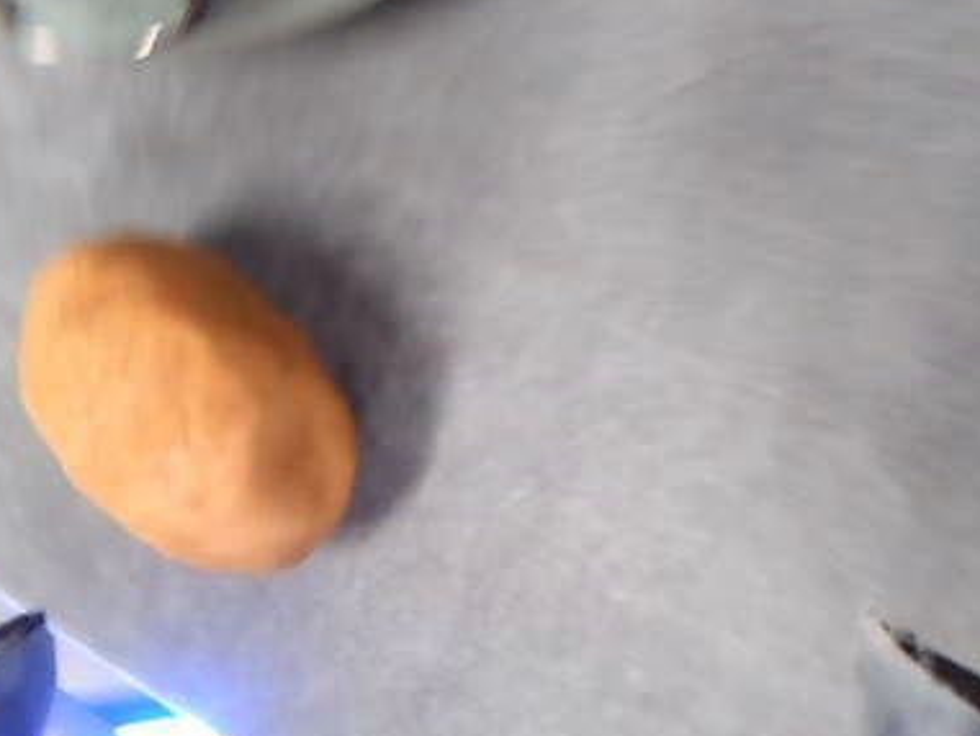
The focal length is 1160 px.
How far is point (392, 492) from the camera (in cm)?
28.3
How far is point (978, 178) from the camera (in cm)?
23.5
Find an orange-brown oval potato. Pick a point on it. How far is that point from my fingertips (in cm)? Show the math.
Where the fingertips would meet: pixel (477, 644), depth: about 13.4 cm
Orange-brown oval potato: pixel (186, 405), depth: about 24.7 cm
Forward = object depth - fingertip depth = 24.7 - 13.4 = 11.3 cm
Right of the fingertips: about -6.2 cm
Down from the fingertips: about -2.9 cm
Total distance = sqrt(forward^2 + right^2 + down^2) = sqrt(11.3^2 + (-6.2)^2 + (-2.9)^2) = 13.2 cm
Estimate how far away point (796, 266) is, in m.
0.25
